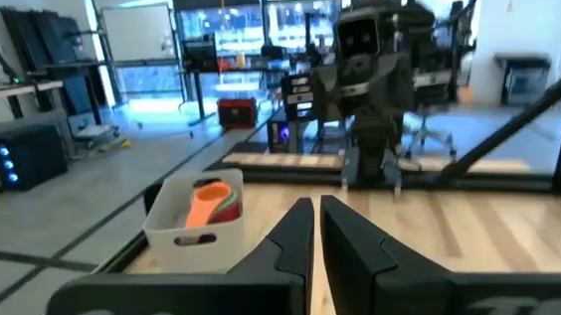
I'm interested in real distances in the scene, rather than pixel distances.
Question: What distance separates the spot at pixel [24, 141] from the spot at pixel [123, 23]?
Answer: 2.52 meters

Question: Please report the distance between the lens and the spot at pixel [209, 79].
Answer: 4.53 meters

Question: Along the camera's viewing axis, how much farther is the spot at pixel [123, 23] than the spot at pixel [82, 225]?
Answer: 2.38 meters

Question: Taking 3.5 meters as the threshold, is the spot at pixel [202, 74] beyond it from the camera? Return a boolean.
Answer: True

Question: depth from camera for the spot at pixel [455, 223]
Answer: 0.54 meters

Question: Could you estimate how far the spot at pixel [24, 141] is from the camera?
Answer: 2.82 meters

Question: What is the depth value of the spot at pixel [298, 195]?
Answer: 0.67 meters

